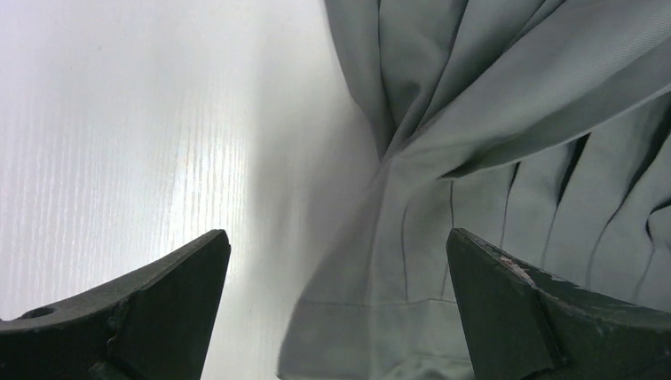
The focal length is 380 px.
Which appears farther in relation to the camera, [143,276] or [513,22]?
[513,22]

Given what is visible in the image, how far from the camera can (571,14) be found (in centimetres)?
24.7

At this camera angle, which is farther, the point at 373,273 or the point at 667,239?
the point at 667,239

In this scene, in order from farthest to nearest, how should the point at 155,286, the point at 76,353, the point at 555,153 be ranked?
the point at 555,153 → the point at 155,286 → the point at 76,353

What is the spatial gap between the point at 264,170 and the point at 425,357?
186mm

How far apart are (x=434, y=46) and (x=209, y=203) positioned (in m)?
0.199

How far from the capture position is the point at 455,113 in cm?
26.0

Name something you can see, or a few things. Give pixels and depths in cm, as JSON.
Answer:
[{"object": "skirt", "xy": [510, 153], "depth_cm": 27.1}]

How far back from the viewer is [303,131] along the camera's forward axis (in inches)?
11.02

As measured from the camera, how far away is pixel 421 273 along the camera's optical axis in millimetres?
283

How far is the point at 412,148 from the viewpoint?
26.3 cm

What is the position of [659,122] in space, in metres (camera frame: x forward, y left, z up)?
(0.294, -0.255, 0.054)

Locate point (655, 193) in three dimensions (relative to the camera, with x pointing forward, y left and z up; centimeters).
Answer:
(30.1, -25.8, -0.3)

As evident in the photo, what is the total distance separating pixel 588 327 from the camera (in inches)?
2.53

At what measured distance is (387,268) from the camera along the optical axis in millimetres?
277

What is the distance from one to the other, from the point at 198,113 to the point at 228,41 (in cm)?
5.4

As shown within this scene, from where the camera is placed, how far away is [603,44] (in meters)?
0.229

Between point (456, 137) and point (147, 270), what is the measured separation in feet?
0.704
